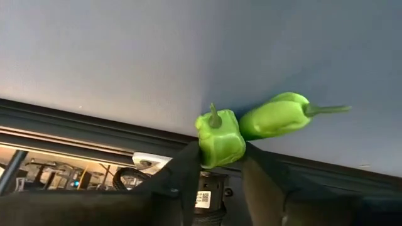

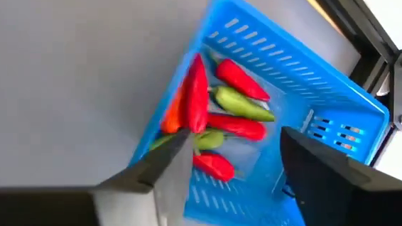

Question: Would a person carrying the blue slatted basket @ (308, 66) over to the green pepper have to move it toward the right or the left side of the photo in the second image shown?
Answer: left

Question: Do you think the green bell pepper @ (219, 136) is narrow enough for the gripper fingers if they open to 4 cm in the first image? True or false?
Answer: True

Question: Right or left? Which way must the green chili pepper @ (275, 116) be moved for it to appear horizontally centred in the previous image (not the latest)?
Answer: left

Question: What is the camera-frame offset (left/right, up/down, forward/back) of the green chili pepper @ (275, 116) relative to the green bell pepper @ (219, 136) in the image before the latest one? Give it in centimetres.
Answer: right 2.5, up 0.9, back 0.0

